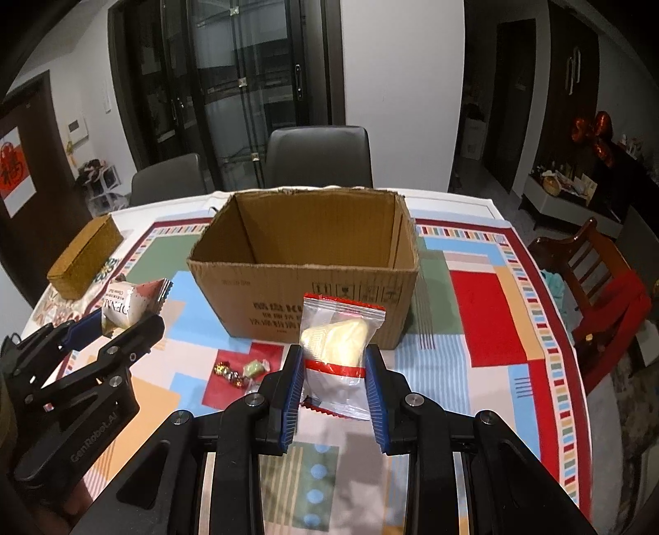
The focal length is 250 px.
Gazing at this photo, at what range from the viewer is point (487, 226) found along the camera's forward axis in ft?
1.659

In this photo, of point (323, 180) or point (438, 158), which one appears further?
point (438, 158)

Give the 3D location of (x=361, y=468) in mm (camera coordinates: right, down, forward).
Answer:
(30, 199, 219)

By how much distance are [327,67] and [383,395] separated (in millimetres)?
1390

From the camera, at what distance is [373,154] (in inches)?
48.35

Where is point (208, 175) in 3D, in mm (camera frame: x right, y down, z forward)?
(-906, -781, 1559)

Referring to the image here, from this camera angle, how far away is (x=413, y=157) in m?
1.201

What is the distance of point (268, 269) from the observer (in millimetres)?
220

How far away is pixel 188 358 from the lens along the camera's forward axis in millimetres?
316

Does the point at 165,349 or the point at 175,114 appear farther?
the point at 175,114

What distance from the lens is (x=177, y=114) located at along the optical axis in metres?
1.190

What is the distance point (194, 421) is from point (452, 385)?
300mm

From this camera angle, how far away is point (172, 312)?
1.226ft

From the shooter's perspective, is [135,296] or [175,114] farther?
[175,114]

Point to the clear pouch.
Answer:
(336, 350)

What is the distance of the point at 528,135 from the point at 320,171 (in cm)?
231.1

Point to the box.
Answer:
(305, 264)

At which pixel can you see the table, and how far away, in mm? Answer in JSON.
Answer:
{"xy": [486, 382], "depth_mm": 271}

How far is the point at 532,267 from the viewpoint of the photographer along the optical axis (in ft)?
1.335

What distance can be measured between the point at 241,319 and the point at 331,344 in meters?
0.211
